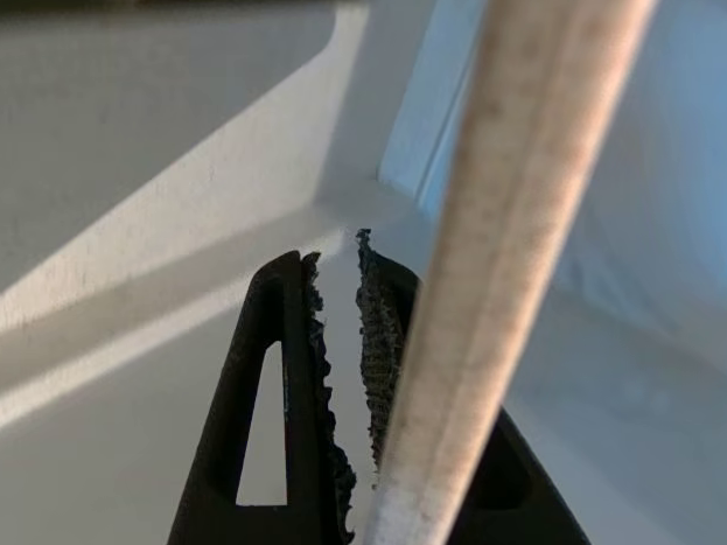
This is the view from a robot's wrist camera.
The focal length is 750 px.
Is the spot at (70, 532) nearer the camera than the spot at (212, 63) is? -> yes
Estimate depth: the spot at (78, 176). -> Roughly 14.4 in.
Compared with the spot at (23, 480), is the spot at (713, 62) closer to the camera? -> no
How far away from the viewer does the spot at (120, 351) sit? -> Close to 16.7 in.
